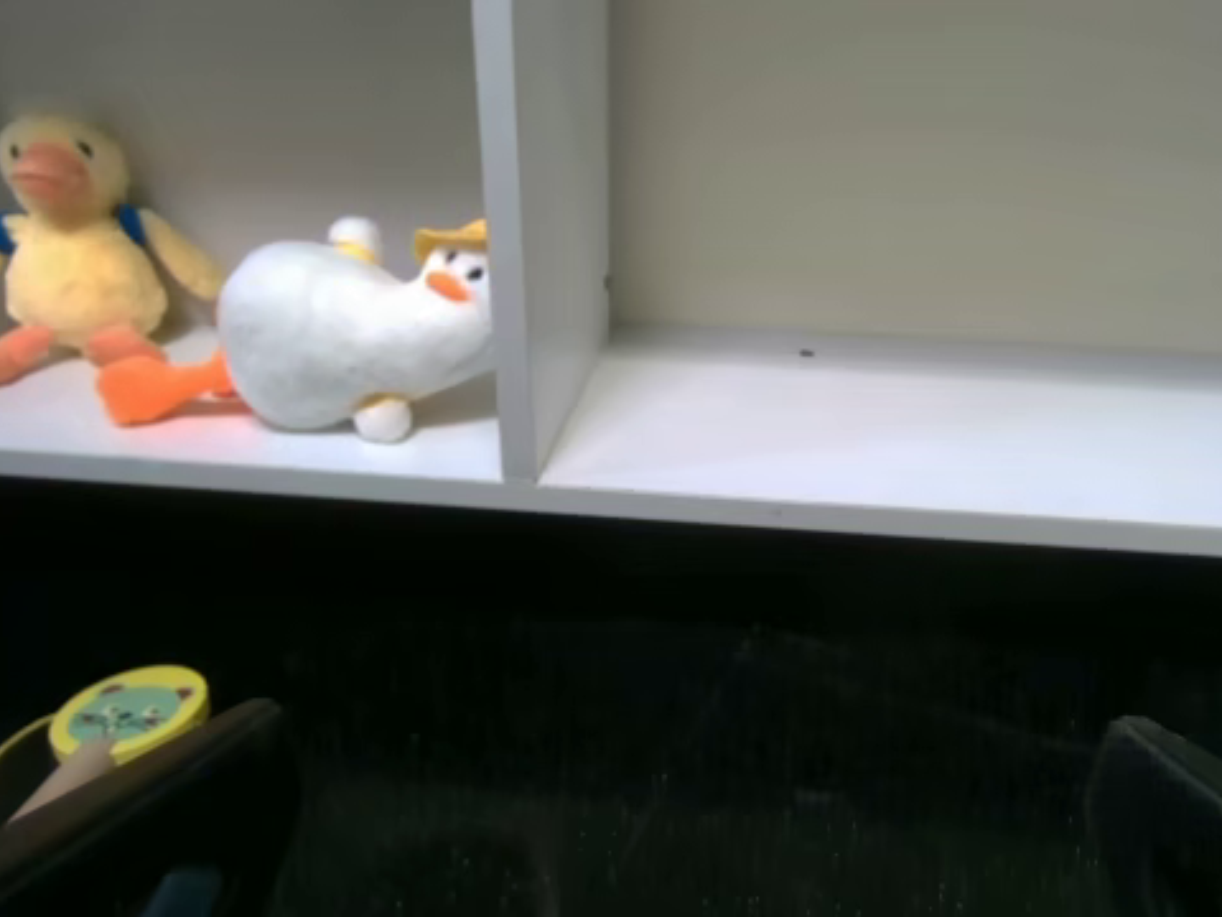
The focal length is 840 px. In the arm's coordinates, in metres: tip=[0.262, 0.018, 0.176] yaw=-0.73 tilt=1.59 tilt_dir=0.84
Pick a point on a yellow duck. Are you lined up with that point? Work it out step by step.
Yellow duck: at (62, 243)
Going straight down, the gripper lands: below the image
Error right in the image: about -0.297 m
Error up in the image: about 0.308 m
Image right, in the arm's axes = (cos(yaw), sin(yaw)) = (cos(-0.73), sin(-0.73)) = (0.745, -0.667)
Image up, in the arm's axes = (-sin(yaw), cos(yaw)) = (0.667, 0.745)
Move = error right * image right + error up * image up = -0.297 * (0.745, -0.667) + 0.308 * (0.667, 0.745) = (-0.016, 0.428) m
Target = tip + move = (0.262, 0.018) + (-0.016, 0.428) = (0.246, 0.446) m
Distance to move = sqrt((-0.016)^2 + 0.428^2) = 0.428 m
Lined up (within 0.02 m)? 0.428 >= 0.02, so no
